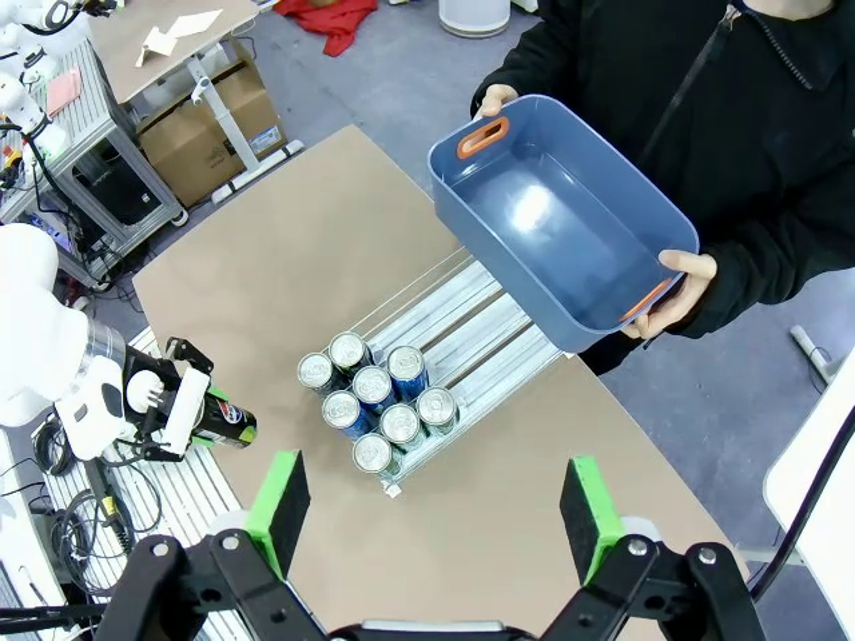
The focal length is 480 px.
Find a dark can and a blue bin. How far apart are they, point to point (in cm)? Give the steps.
Dark can: at (372, 381), depth ≈ 63.7 cm
Blue bin: at (568, 226), depth ≈ 58.5 cm
Difference in the image plane ≈ 32.3 cm
Depth difference = 63.7 - 58.5 = 5.2 cm
Straight-line distance = √(difference in the image plane² + depth difference²) = √(32.3² + 5.2²) = 32.7 cm
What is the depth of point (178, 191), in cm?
191.9
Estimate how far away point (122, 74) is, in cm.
131.7
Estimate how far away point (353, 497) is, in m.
0.725
